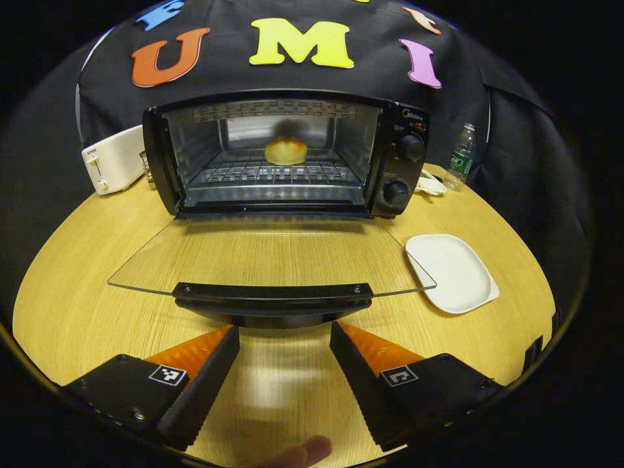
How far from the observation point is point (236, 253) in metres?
0.221

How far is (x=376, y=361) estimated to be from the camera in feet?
0.283

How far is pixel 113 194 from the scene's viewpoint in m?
0.309

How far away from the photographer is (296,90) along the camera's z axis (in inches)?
5.97

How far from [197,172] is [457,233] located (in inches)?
17.00

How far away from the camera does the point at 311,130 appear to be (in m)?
0.381

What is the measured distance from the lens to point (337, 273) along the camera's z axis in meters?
0.211

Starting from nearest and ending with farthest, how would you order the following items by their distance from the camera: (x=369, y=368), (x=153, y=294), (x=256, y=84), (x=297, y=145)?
(x=369, y=368)
(x=153, y=294)
(x=297, y=145)
(x=256, y=84)

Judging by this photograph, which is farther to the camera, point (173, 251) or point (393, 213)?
point (393, 213)

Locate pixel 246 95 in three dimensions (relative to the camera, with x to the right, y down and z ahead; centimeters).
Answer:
(-5.7, -15.2, 14.8)

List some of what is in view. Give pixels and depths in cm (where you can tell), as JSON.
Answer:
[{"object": "wire rack", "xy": [272, 174]}, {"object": "bottle", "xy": [462, 156]}, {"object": "oven door", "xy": [266, 257], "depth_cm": 22.1}, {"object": "white toaster", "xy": [113, 159]}, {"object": "white plate", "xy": [451, 273], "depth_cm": 21.2}, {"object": "round bun", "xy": [285, 150], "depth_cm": 30.0}]

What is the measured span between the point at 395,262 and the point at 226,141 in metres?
0.400

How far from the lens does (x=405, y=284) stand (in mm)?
204

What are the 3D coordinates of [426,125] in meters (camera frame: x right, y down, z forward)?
(0.135, -0.139, 0.180)

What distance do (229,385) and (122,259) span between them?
22.6 centimetres

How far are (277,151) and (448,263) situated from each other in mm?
308

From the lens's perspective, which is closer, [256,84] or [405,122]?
[405,122]

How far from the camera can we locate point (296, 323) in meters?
0.127
